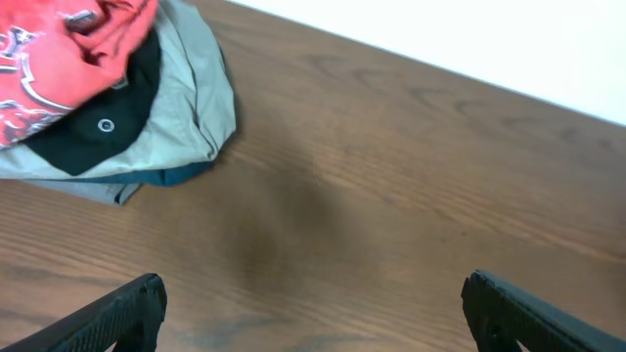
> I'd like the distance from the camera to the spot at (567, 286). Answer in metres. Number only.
0.459
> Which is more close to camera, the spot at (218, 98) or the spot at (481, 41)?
spot at (218, 98)
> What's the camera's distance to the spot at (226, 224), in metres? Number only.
0.397
